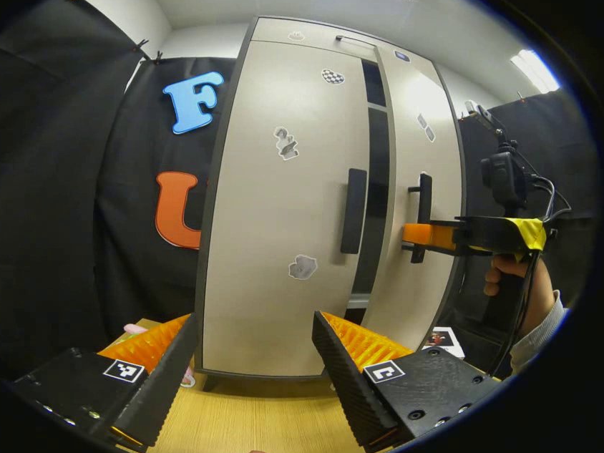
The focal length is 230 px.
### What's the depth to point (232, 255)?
32 centimeters

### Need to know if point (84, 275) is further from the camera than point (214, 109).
no

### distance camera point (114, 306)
59 centimeters

